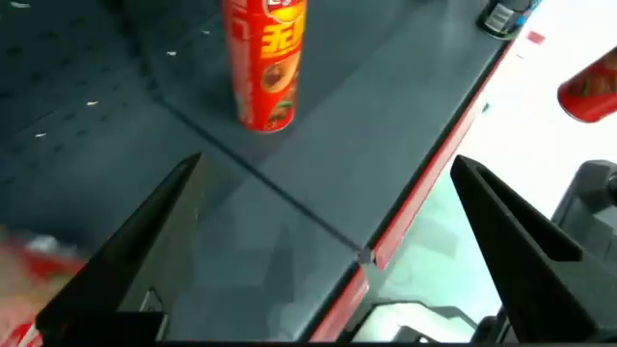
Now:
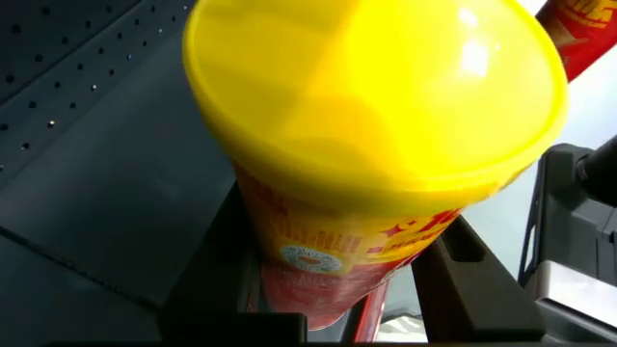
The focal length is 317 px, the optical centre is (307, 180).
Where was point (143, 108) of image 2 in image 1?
hidden
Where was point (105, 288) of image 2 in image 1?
[231, 159]
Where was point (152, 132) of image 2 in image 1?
hidden
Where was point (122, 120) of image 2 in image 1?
hidden
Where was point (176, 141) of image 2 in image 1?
hidden
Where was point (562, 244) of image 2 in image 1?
[577, 237]
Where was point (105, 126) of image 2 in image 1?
hidden
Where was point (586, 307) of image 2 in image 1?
hidden
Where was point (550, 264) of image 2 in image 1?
hidden
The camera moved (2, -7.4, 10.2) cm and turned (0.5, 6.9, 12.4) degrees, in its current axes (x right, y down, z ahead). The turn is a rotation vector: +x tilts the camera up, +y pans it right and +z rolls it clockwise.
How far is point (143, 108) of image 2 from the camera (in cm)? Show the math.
Match in image 1: hidden, so can't triangulate
Depth ≈ 30.8 cm
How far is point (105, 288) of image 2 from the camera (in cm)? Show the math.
Match in image 1: (231, 159)
Lens distortion: small
With the camera's turn undone = (231, 159) rotated by (-0.5, -6.9, -12.4) degrees = (187, 183)
Disparity in y = 183 − 288 = -105 px
Pixels from centre = 183 − 180 = 3 px
Depth = (focal length × move down − pixels from centre × move ahead) / disparity = (317 × (-7.4) − 3 × 10.2) / (-105) = (-2345.8 − 30.6) / (-105) = -2376.4 / (-105) = 22.6 cm
